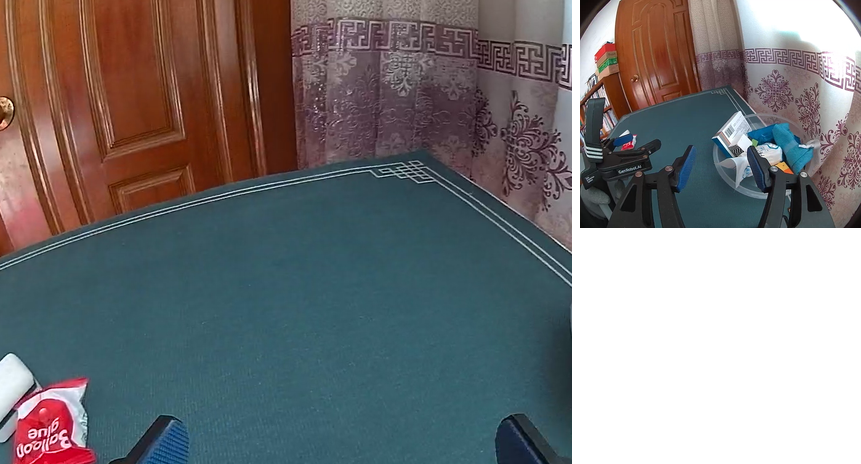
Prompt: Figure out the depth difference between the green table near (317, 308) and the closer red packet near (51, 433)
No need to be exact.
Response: 108 mm

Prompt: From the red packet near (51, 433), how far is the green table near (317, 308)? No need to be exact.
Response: 210 mm

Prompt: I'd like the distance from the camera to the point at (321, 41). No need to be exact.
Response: 497 mm

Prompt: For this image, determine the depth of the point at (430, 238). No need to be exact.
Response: 350 mm

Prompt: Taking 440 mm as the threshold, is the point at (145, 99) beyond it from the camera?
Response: yes

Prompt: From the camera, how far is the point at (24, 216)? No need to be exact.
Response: 733 mm

